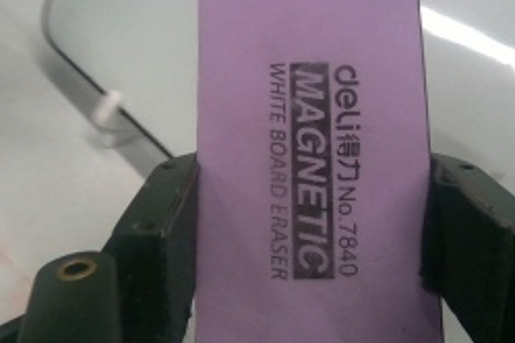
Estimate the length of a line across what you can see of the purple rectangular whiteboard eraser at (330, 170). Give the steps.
Physical span ≈ 4.7 cm
Endpoints: (201, 170), (429, 170)
Apparent span = 429 - 201 = 228 px
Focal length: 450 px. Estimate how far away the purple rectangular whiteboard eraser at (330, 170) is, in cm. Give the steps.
Depth = focal length * physical span / apparent span = 450 * 4.7 / 228 = 9.3 cm
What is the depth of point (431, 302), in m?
0.09
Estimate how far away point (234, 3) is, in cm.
9.4
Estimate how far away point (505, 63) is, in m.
0.17
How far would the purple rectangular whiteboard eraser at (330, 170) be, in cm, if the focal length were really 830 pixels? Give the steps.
Depth = focal length * physical span / apparent span = 830 * 4.7 / 228 = 17.1 cm
